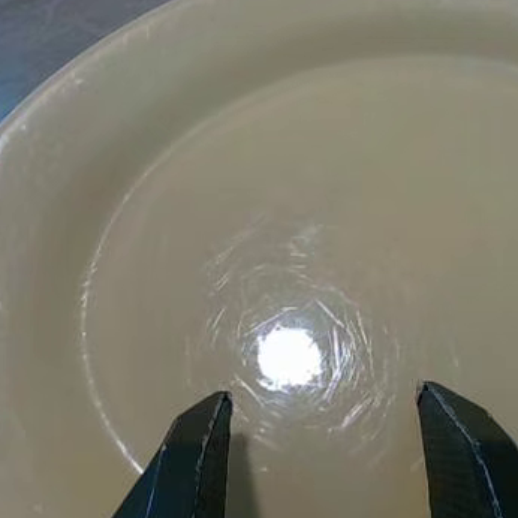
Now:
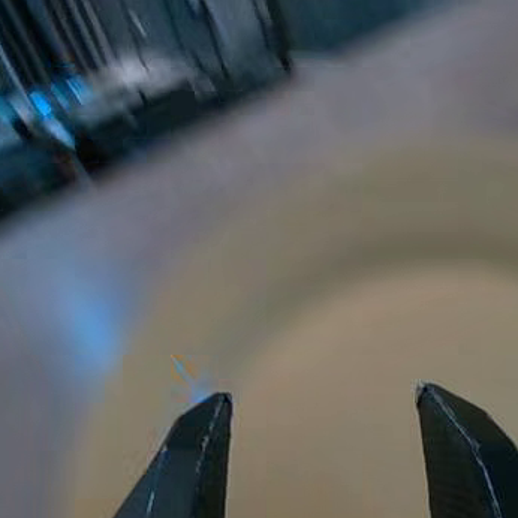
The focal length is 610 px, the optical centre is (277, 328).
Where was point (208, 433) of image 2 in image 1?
on the gripper
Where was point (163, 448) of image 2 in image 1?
on the gripper
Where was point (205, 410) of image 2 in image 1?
on the gripper
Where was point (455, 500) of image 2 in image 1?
on the gripper
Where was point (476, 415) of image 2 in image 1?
on the gripper
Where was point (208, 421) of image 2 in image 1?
on the gripper
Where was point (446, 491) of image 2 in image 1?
on the gripper
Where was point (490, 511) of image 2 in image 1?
on the gripper
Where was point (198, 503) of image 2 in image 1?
on the gripper
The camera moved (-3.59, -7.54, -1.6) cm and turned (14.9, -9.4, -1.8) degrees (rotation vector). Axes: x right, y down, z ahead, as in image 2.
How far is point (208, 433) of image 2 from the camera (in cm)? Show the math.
Same point in image 1: it moves with the camera, so can't triangulate
Depth ≈ 8.9 cm
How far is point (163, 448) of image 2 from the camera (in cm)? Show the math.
Same point in image 1: it moves with the camera, so can't triangulate
Depth ≈ 8.4 cm
